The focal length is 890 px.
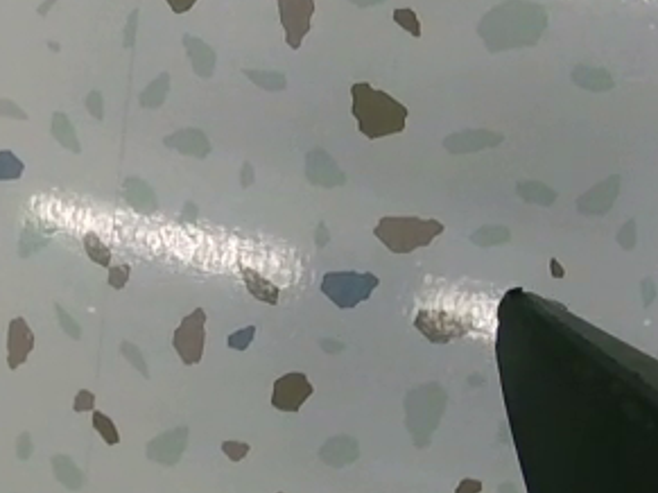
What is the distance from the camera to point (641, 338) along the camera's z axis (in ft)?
0.874

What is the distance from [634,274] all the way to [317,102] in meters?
0.106

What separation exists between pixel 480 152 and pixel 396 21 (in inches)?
1.83

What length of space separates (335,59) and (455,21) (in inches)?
1.49

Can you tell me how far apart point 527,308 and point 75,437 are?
234mm

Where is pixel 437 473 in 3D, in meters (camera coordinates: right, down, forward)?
(0.034, 0.072, 0.291)

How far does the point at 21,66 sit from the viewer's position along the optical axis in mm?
306

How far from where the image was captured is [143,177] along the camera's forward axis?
0.301 meters

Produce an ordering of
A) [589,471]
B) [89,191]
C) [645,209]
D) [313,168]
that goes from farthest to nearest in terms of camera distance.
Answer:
[89,191], [313,168], [645,209], [589,471]

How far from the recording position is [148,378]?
0.315 metres

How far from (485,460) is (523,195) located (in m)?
0.084

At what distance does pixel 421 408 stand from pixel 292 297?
0.177ft

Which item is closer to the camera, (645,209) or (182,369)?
(645,209)

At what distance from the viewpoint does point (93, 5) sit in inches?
11.55

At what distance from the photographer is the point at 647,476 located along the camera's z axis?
0.100m

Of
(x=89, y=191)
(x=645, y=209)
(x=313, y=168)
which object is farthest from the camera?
(x=89, y=191)

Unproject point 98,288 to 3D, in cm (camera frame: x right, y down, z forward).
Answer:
(-8.3, 1.5, 31.4)

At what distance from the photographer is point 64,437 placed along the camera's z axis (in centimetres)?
33.0

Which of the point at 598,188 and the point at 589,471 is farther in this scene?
the point at 598,188

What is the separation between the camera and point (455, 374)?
283 mm

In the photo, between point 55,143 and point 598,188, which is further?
point 55,143

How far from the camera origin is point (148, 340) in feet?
1.022

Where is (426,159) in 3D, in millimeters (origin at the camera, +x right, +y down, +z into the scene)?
(29, -27, 273)
